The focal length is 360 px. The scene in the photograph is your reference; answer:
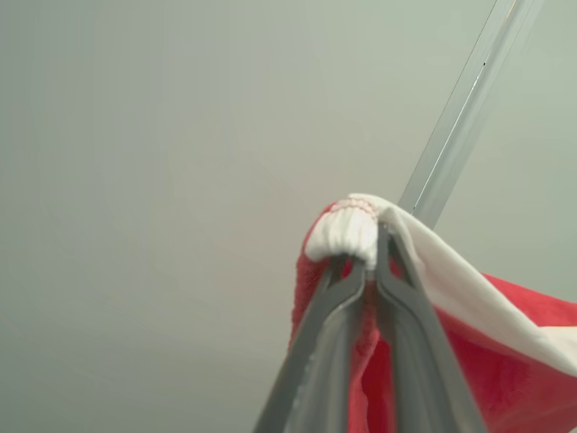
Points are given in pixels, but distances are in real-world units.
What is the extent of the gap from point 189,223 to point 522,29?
1.911ft

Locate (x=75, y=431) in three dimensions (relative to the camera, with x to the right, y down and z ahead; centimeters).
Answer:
(-25.0, 25.5, 46.3)

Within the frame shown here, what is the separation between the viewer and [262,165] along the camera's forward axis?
453mm

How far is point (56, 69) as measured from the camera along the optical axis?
38.8cm

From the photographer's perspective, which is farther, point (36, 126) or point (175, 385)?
point (175, 385)

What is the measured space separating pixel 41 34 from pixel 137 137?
0.12 m

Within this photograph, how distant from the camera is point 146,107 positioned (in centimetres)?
41.3

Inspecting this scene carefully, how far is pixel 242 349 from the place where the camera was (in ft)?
1.61

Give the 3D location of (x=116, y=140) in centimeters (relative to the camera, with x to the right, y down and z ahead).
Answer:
(-17.7, -8.0, 41.2)

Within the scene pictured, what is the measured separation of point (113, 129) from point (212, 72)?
0.393ft

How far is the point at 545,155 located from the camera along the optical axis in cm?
57.4

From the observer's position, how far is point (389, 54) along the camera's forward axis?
0.47m

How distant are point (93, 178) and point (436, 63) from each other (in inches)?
17.98

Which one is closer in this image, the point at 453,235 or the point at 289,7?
the point at 289,7

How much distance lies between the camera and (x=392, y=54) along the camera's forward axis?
1.536 ft

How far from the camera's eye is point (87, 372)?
0.45 m

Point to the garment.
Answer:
[534,374]

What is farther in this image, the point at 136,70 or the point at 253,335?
the point at 253,335
